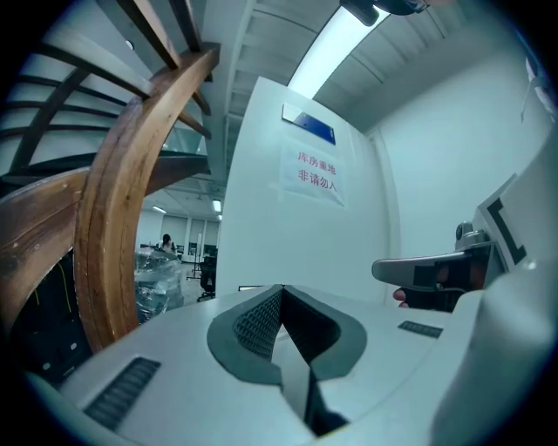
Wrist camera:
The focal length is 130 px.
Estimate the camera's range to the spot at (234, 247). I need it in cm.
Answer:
31.3
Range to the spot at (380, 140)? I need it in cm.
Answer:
70.2
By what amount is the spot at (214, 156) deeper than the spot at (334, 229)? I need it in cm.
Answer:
107.0
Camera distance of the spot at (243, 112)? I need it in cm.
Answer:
110.0
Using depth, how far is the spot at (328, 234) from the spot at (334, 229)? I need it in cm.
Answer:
3.7
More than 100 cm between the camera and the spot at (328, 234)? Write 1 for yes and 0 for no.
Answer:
0
